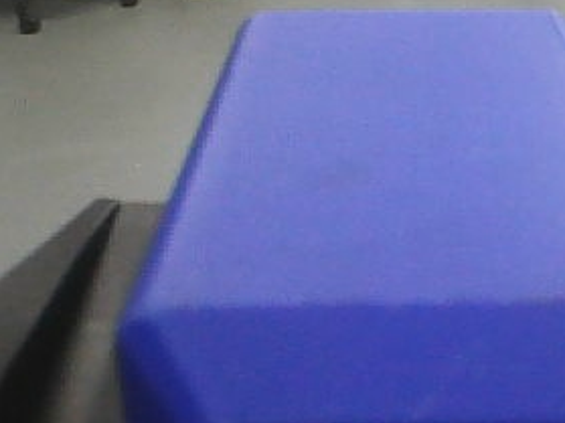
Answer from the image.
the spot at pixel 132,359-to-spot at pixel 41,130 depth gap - 94.1 in.
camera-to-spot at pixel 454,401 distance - 2.7 in.
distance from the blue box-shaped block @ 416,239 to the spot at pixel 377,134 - 0.7 in.
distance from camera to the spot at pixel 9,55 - 113.1 in.
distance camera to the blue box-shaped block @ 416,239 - 3.1 in.
